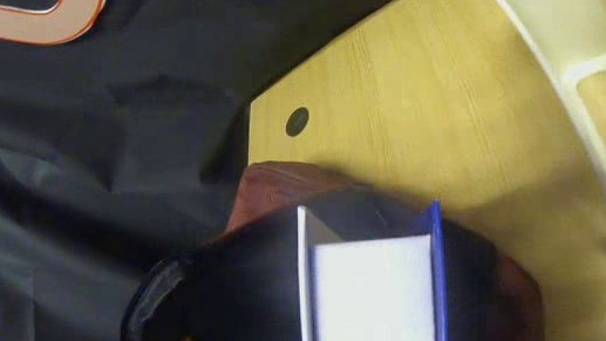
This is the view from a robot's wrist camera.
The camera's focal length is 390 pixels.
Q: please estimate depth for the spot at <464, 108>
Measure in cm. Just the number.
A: 38.8
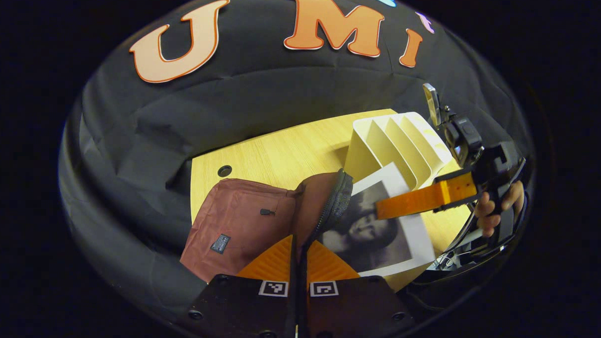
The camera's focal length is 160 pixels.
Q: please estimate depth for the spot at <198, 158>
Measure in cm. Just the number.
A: 57.2
